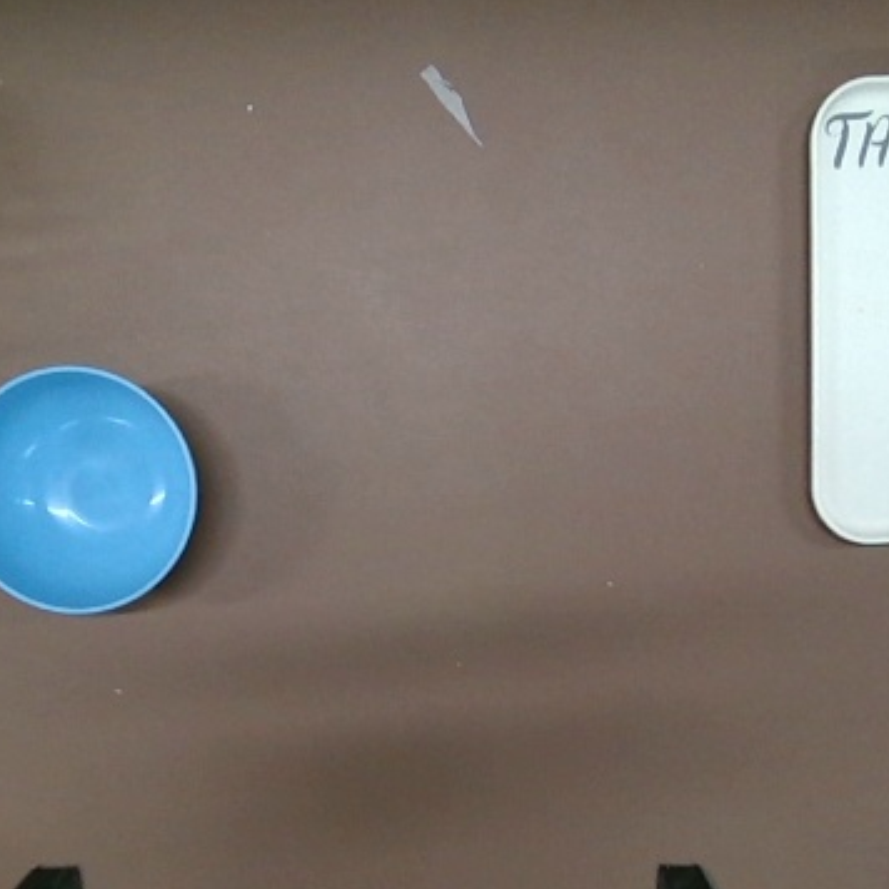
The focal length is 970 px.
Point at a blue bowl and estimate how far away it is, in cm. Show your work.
Position in the image: (73, 490)
Opposite edges: (73, 368), (73, 613)
Apparent size = 613 − 368 = 245 px
Actual size ≈ 13.5 cm
Distance = focal length × actual size / apparent size = 970 × 13.5 / 245 = 53.4 cm
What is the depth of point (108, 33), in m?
0.549
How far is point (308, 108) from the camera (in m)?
0.552
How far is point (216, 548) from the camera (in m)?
0.573
